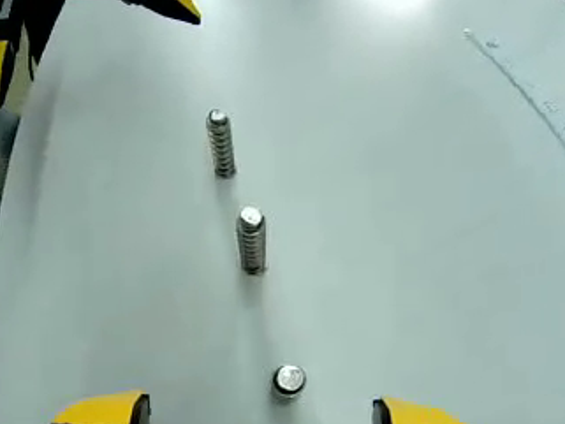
Range to the spot at (363, 393)? I need it in mm. -> 196
How far are the spot at (553, 285) and the spot at (363, 393) from each other? I need it in mm. -> 180
What's the distance to the spot at (463, 261) from the camera position? I need it in mm. -> 246
Which one is deeper in the image, the spot at (201, 2) or the spot at (389, 116)? -> spot at (201, 2)
How far away does the spot at (553, 285) sit from the point where this was shot? I need it in mm. -> 237
The spot at (155, 405) is how far from the camera? I need it in mm. -> 186
